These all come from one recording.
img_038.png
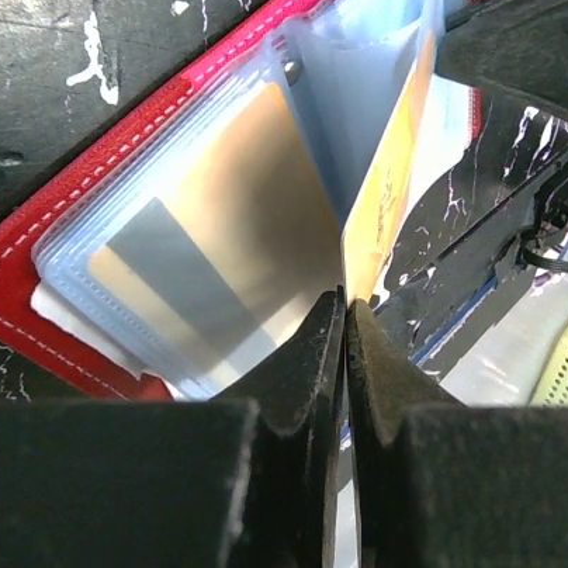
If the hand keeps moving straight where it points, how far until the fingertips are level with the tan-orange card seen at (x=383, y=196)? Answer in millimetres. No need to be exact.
16 millimetres
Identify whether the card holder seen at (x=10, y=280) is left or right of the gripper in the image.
left
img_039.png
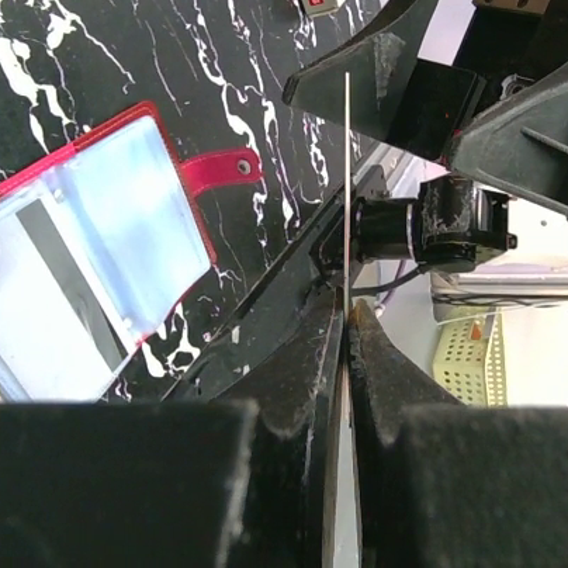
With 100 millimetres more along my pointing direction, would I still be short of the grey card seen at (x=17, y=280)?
no
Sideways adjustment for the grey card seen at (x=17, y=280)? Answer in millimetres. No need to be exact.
left: 128 millimetres
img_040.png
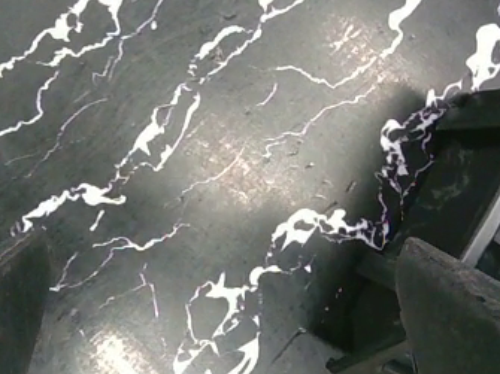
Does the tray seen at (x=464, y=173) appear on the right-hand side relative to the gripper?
yes
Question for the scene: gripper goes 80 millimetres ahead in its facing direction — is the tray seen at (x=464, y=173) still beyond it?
yes
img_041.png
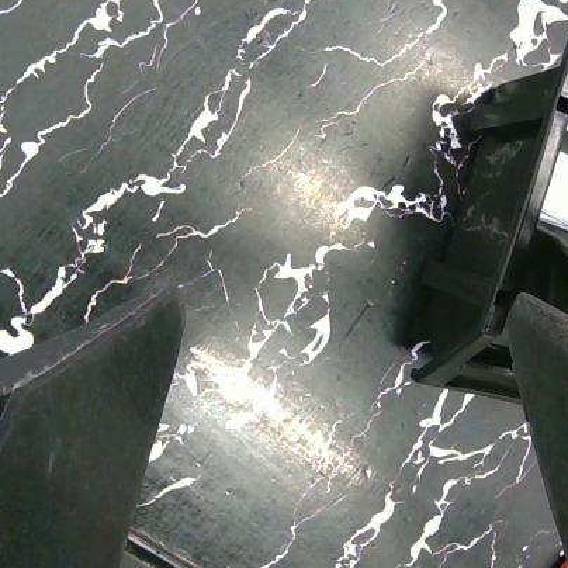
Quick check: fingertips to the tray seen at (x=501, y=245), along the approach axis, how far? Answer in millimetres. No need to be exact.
79 millimetres
